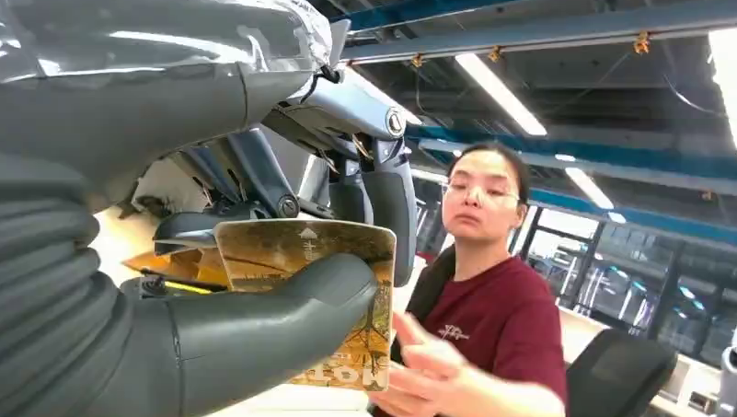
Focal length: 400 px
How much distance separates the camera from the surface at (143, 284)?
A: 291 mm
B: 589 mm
B
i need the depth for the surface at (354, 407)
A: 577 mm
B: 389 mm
A
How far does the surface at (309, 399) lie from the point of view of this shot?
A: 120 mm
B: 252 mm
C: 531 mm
C
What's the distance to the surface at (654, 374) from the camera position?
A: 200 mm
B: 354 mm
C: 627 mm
C
